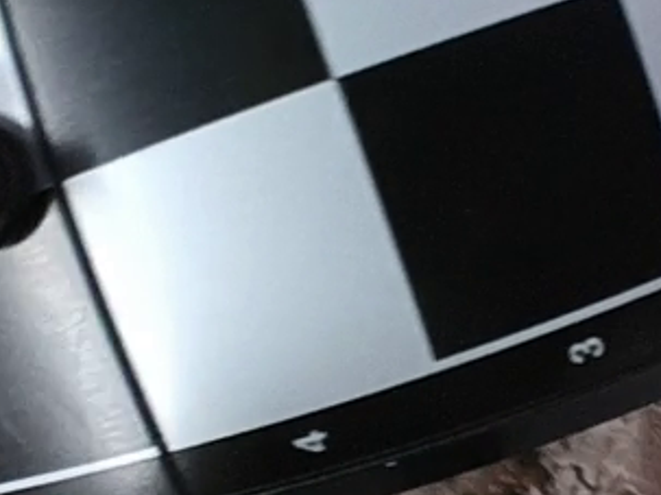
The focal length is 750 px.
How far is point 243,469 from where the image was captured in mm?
87

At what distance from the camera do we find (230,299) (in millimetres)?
84

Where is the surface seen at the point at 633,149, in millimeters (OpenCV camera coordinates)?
(34, -11, 79)

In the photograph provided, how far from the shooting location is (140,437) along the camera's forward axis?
0.283ft

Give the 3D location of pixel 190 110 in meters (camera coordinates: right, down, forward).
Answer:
(-0.015, -0.015, 0.081)

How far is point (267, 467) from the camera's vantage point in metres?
0.087

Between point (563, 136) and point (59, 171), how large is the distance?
57 millimetres

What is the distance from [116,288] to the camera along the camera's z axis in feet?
0.275

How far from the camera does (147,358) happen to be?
8.5cm

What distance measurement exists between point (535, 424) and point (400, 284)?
0.077 feet

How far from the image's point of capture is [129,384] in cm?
8.5

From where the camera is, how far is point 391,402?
8.5cm

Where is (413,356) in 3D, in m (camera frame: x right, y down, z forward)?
(0.009, 0.012, 0.084)

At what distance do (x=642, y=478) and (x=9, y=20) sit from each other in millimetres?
102

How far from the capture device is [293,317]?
84mm

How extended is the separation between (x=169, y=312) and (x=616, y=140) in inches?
2.13

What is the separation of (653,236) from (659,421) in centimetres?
3.1

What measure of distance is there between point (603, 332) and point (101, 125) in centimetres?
6.2
